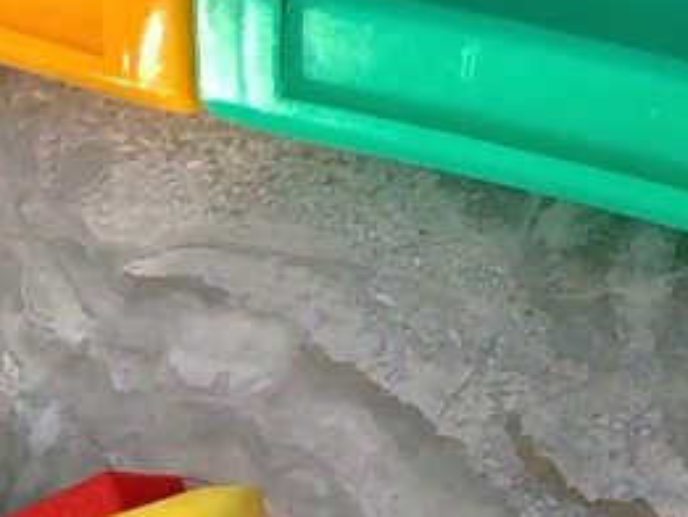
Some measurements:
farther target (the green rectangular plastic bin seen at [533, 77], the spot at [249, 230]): spot at [249, 230]
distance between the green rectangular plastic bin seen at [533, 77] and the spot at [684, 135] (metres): 0.025
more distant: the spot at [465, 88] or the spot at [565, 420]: spot at [565, 420]
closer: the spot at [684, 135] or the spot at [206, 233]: spot at [684, 135]
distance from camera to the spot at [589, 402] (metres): 0.188
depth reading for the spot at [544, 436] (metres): 0.188
